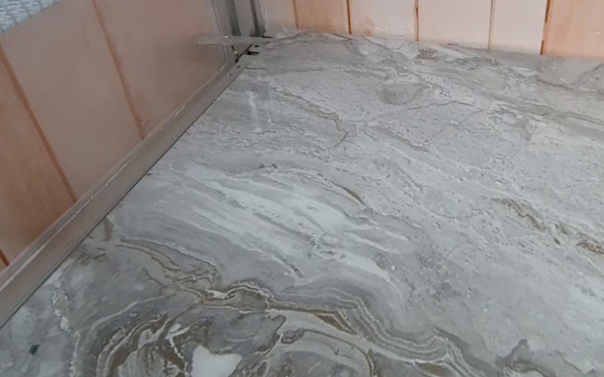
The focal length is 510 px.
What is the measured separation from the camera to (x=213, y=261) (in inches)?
11.42

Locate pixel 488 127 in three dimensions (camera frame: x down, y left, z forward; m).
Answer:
(-0.039, -0.128, 0.336)

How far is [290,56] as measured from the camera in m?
0.446

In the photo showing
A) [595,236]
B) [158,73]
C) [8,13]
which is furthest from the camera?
[158,73]

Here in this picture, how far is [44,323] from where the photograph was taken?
0.924 feet

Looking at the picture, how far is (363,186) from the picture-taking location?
0.313 m

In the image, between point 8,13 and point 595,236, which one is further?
point 595,236

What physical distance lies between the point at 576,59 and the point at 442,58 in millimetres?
114

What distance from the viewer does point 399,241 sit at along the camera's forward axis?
277mm

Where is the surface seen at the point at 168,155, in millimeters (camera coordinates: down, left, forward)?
(-21, 78, 363)

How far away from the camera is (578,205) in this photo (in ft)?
0.886

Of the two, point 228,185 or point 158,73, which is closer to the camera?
point 228,185

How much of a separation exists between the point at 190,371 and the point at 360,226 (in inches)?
4.01

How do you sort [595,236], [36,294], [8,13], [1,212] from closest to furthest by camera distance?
1. [8,13]
2. [595,236]
3. [36,294]
4. [1,212]

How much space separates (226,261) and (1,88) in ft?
0.560

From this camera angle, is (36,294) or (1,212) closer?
(36,294)

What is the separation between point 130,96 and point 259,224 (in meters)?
0.191

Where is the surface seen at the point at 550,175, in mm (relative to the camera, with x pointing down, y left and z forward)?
(-6, -152, 292)

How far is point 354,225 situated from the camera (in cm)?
29.0

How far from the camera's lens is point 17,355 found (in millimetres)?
271

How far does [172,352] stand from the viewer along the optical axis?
25.5cm

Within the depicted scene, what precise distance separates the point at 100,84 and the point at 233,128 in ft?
0.341

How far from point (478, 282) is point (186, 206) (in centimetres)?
17.1
